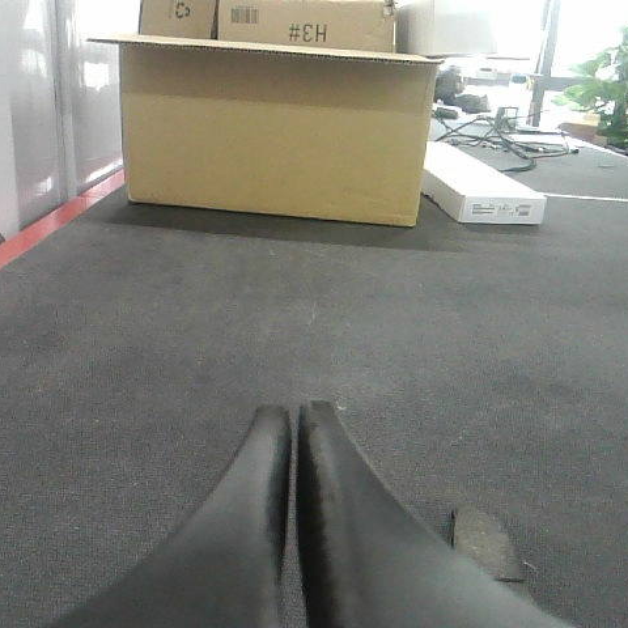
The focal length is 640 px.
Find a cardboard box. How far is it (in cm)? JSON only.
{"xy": [238, 127], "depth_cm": 94.1}
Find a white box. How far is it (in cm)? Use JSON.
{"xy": [474, 192], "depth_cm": 103.1}
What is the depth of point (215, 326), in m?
0.601
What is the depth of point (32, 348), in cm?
53.6
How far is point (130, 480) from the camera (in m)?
0.389
